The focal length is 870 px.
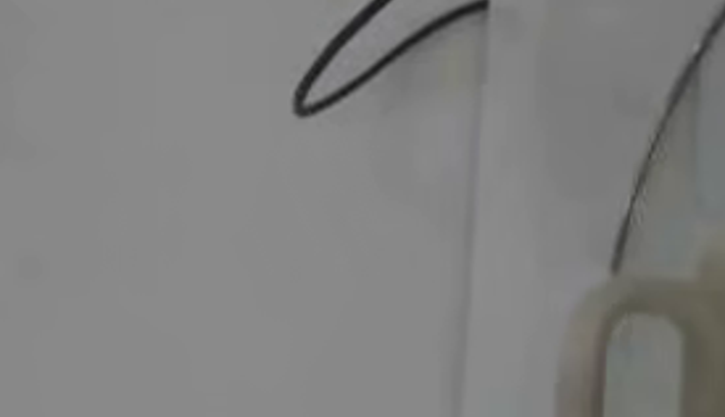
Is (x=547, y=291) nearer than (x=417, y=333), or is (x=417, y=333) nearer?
(x=547, y=291)

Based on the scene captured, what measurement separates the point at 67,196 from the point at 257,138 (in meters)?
0.128

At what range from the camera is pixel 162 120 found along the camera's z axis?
58.1 centimetres

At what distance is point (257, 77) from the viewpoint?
0.592 metres

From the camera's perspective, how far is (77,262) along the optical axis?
565mm

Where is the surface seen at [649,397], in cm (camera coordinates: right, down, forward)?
(10.5, 6.9, 30.9)

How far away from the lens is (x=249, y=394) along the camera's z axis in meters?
0.572

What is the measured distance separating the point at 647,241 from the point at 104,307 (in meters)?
0.367

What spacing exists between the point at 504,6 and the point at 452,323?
0.702 ft

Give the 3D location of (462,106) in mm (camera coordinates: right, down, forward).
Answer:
(71, -70, 613)

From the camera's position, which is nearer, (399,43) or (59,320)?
(59,320)

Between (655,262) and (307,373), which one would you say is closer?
(655,262)

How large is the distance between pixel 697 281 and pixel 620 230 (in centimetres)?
13.2

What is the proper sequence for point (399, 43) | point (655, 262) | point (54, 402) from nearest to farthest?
point (655, 262)
point (54, 402)
point (399, 43)

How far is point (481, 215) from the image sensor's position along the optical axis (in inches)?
23.02

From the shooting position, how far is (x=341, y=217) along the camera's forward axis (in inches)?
23.29

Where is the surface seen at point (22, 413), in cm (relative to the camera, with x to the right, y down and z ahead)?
(-21.7, 13.0, 55.2)

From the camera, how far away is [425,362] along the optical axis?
590 millimetres

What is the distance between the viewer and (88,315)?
1.847ft

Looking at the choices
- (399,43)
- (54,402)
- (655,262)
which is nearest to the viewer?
(655,262)

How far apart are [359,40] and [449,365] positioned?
0.230m

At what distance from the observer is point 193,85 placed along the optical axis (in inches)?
23.08

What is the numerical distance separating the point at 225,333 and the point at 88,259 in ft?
0.327
